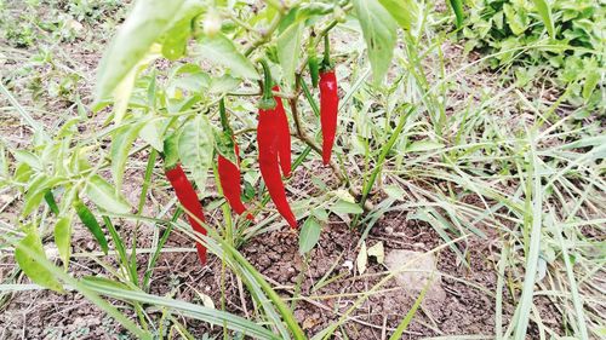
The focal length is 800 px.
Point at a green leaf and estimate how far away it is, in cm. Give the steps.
Location: (196, 148)
Endpoints: (196, 116), (199, 189)
Span in the image = sqrt((199 - 196)^2 + (189 - 116)^2) = 73 px
Physical span ≈ 5.3 cm
Distance = focal length * physical span / span in the image = 800 * 5.3 / 73 = 58.1 cm
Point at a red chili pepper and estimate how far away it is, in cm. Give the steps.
Location: (272, 150)
Endpoints: (262, 61), (291, 226)
Span in the image = sqrt((291 - 262)^2 + (226 - 61)^2) = 168 px
Physical span ≈ 14.2 cm
Distance = focal length * physical span / span in the image = 800 * 14.2 / 168 = 67.6 cm
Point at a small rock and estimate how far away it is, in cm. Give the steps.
Location: (416, 274)
Endpoints: (392, 251), (444, 299)
Span in the image = sqrt((444 - 392)^2 + (299 - 251)^2) = 71 px
Physical span ≈ 7.1 cm
Distance = focal length * physical span / span in the image = 800 * 7.1 / 71 = 80.0 cm
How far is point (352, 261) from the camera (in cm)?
81.6
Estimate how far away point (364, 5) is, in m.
0.517
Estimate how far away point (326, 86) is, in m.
0.683
